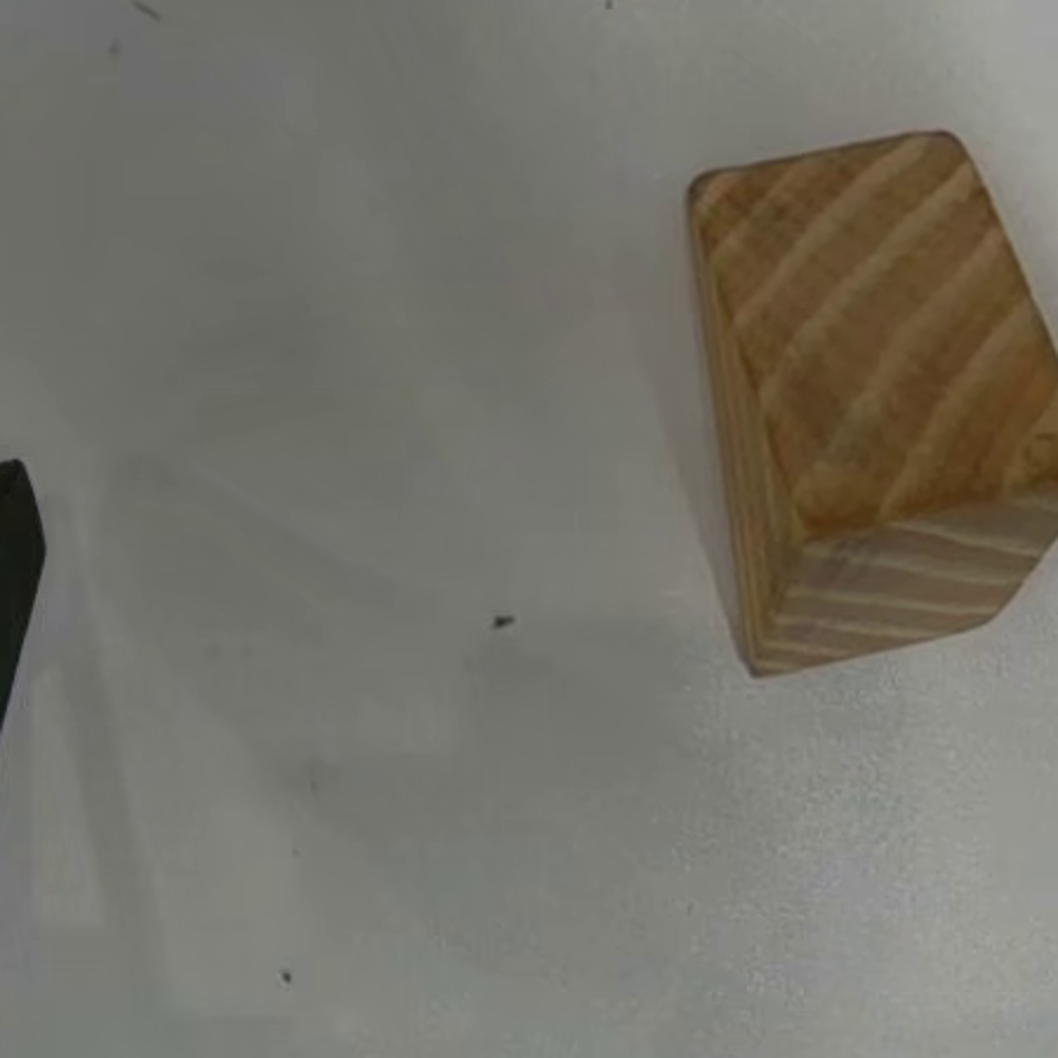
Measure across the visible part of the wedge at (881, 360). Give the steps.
Real size ≈ 4.6 cm
Opposite edges: (839, 146), (935, 636)
Size in pixels = √((935 − 839)² + (636 − 146)²) = 499 px
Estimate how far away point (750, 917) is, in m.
0.161
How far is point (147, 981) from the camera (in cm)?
15.2
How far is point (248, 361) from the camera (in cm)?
13.2
